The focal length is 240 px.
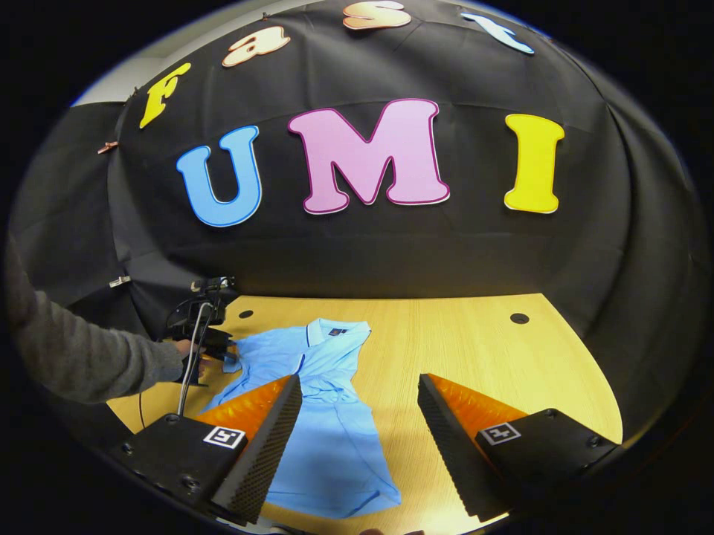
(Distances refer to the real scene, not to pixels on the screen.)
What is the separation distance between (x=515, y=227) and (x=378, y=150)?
412 millimetres

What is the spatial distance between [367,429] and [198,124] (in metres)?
0.958

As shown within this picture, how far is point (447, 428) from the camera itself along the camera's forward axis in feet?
0.267

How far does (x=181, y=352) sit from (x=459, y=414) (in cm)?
43.1

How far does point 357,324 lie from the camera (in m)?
0.616

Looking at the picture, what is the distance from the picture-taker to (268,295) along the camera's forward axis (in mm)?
810

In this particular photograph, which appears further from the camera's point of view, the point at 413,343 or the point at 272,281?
the point at 272,281

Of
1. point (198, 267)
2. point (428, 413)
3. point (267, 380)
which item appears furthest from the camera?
point (198, 267)

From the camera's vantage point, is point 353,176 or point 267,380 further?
point 353,176

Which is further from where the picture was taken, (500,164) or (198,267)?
(198,267)

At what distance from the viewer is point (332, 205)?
58.0 cm

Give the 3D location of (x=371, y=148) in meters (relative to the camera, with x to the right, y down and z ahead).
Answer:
(0.034, -0.311, 0.488)

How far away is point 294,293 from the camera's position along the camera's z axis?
0.776 m

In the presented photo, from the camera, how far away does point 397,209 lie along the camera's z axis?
561mm

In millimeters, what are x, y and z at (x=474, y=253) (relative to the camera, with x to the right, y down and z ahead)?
(317, -44, 589)

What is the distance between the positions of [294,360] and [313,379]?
97mm

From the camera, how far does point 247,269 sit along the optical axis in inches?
29.35

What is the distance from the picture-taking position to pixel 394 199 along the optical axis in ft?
1.797

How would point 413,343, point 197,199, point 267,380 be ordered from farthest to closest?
point 197,199
point 413,343
point 267,380

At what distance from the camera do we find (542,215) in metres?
0.483

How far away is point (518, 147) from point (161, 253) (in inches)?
46.47

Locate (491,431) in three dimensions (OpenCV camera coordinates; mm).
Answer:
(55, 74, 62)

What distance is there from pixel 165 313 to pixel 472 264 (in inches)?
44.83
